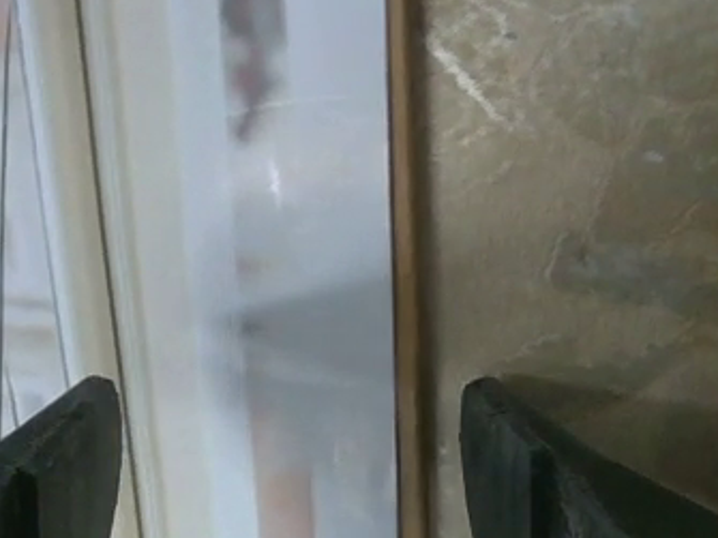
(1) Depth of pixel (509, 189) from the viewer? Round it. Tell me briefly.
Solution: Pixel (509, 189) has a depth from the camera of 14 cm.
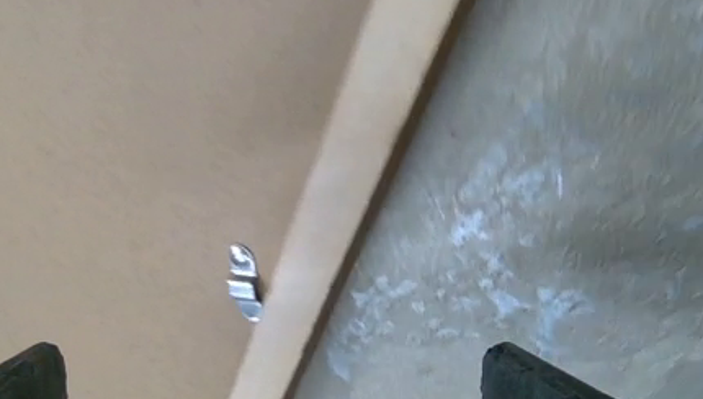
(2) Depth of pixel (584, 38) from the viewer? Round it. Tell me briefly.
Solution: Pixel (584, 38) has a depth from the camera of 14 cm.
